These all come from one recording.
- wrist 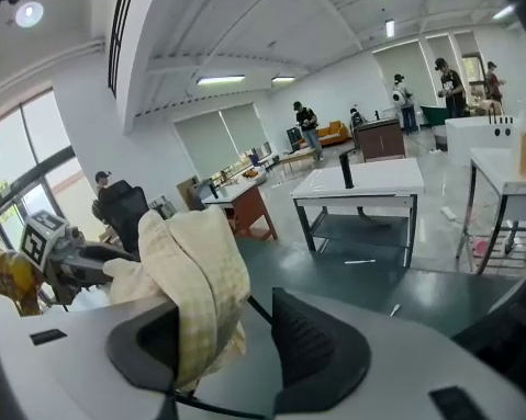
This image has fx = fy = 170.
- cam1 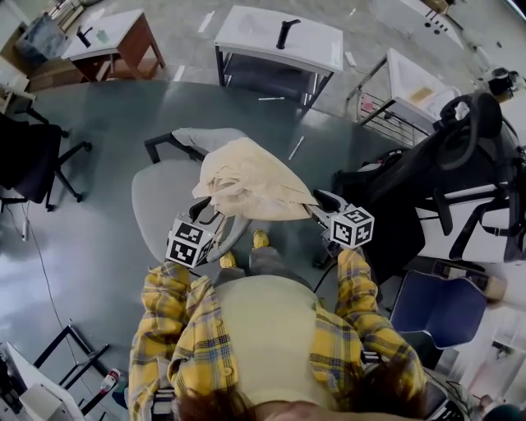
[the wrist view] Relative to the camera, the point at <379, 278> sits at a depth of 0.81 metres.
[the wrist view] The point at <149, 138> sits 3.18 metres from the camera.
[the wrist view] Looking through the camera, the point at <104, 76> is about 2.16 metres away.
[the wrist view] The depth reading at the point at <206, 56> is 2.10 metres.
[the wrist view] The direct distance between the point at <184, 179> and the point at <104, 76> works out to 3.37 metres.
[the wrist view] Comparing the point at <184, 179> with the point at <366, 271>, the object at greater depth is the point at <184, 179>.
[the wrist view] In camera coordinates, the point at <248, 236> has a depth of 1.76 metres.
